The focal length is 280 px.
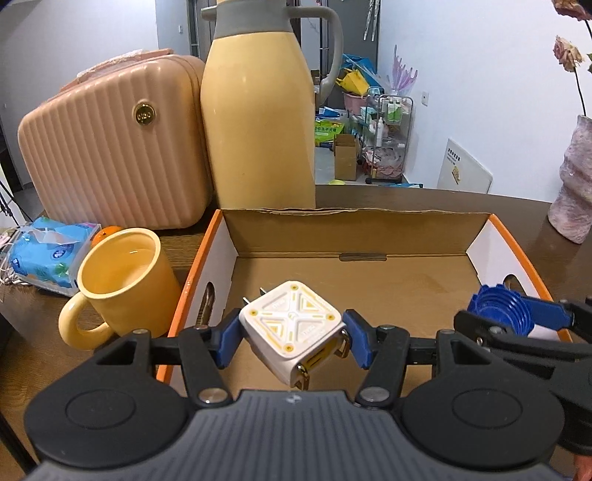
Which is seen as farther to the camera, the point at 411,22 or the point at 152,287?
the point at 411,22

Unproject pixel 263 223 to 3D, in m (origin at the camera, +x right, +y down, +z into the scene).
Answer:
(-0.035, -0.026, 0.298)

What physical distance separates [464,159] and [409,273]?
1101 millimetres

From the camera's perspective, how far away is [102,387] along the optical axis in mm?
52

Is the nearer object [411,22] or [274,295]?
[274,295]

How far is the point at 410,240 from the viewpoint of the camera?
31.1 cm

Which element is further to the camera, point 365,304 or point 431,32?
point 431,32

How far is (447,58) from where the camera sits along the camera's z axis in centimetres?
104.3

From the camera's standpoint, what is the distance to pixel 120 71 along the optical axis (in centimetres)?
21.8

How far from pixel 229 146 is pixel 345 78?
2360 millimetres

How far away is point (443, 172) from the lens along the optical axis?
1275 mm

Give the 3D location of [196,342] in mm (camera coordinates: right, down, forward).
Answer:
(-36, 34, 92)

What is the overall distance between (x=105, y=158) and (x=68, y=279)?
6.19 inches

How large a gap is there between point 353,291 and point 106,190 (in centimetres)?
34.1

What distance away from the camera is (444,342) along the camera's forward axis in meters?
0.085

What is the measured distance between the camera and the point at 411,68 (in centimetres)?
150.1

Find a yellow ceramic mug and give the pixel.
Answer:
[121,284]

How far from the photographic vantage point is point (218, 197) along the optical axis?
0.353 m
